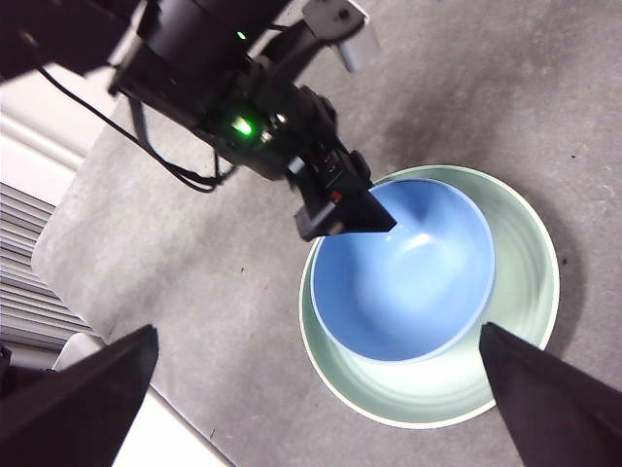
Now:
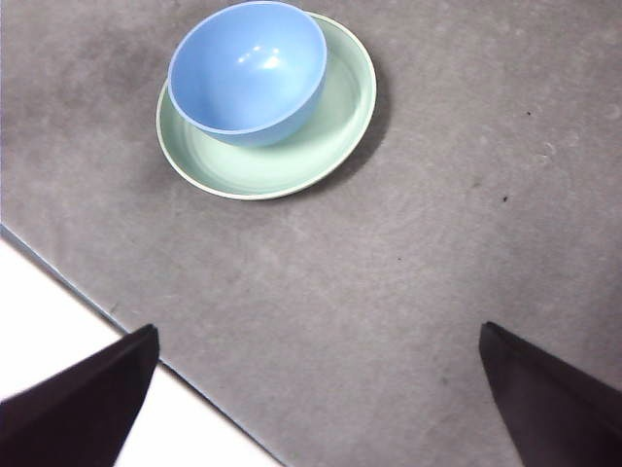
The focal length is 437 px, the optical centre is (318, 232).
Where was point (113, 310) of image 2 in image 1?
[212, 436]
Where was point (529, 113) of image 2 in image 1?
[576, 156]
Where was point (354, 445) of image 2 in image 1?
out of view
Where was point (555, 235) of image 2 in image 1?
out of view
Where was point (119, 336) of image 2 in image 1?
[218, 461]
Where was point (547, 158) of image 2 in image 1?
[609, 203]
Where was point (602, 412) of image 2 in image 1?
on the gripper
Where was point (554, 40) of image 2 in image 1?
[589, 66]
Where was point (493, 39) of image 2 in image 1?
[519, 87]
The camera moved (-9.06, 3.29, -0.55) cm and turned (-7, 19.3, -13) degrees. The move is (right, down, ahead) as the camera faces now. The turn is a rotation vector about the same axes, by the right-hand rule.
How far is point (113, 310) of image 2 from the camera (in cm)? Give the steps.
Match in image 1: (212, 436)
Lens distortion: small
Corrected for the turn = (212, 436) rotated by (7, -19.3, 13) degrees = (0, 353)
Disparity in x = 0 - 113 = -113 px
Pixels from centre = 0 - 318 = -318 px
Depth = (focal length * move right - pixels from centre * move ahead) / disparity = (437 * (-9.06) - (-318) * (-0.55)) / (-113) = (-3959.22 - 174.9) / (-113) = -4134.12 / (-113) = 36.6 cm
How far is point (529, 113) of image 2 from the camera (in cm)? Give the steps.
Match in image 1: (576, 156)
Lens distortion: small
Corrected for the turn = (576, 156) rotated by (7, -19.3, 13) degrees = (423, 152)
Disparity in x = 423 - 529 = -106 px
Pixels from centre = 423 - 318 = 105 px
Depth = (focal length * move right - pixels from centre * move ahead) / disparity = (437 * (-9.06) - 105 * (-0.55)) / (-106) = (-3959.22 - (-57.75)) / (-106) = -3901.47 / (-106) = 36.8 cm
